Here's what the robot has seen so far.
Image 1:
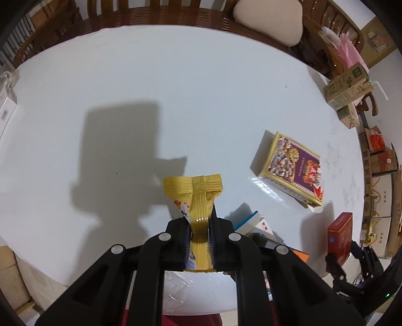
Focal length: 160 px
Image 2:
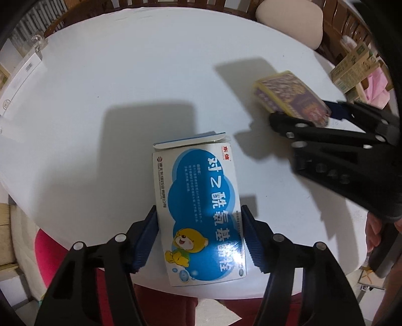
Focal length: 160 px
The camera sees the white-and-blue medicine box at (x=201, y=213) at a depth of 102 mm.
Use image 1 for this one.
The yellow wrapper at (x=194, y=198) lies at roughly 91 mm from the camera.
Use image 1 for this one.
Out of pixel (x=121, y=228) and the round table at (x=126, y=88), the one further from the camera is the round table at (x=126, y=88).
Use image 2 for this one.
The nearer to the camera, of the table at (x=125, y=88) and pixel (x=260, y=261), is pixel (x=260, y=261).
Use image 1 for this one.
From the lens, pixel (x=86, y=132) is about 145 mm away.
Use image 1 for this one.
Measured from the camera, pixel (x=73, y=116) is 144 mm away.
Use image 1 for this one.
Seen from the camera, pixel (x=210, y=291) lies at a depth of 139 mm.
